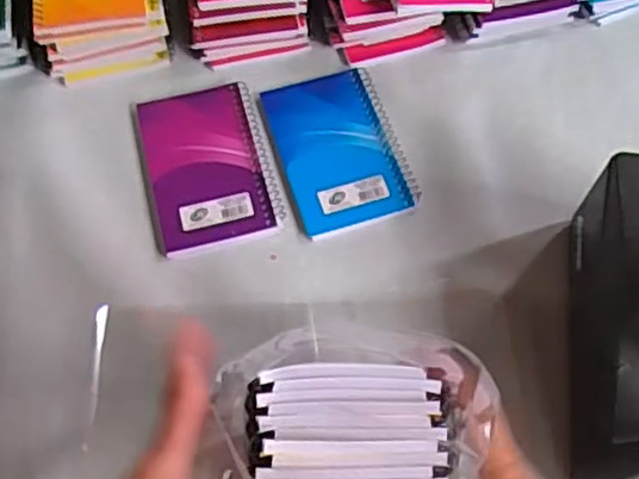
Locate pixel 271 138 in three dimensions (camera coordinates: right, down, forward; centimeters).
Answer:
(-3.6, -7.6, 58.5)

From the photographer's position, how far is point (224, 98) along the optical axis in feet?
1.984

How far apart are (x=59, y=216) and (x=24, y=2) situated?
6.83 inches

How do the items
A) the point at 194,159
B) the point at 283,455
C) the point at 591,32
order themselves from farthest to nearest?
the point at 591,32 → the point at 194,159 → the point at 283,455

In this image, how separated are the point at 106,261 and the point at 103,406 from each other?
0.107m

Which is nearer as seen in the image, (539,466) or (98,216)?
(539,466)

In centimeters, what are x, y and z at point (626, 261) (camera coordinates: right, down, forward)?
(18.2, 1.3, 45.3)

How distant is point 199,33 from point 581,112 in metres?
0.307

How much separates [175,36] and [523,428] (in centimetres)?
39.9

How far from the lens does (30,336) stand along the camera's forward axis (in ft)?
1.711

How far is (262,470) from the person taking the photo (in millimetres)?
350

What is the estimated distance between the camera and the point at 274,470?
0.350 metres

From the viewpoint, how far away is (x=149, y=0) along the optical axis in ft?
1.943

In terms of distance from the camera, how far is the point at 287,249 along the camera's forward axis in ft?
1.805

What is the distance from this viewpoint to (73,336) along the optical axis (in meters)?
0.511

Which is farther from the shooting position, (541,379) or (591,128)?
(591,128)

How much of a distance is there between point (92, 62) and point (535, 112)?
0.350 metres

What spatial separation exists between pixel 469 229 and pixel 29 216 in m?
0.316

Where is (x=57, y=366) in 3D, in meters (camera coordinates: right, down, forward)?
(-0.169, 0.082, 0.506)

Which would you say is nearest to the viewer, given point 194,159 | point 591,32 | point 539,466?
point 539,466

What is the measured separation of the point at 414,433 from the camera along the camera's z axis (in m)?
0.360

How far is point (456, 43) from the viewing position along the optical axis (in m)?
0.633

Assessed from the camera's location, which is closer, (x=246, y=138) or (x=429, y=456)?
(x=429, y=456)
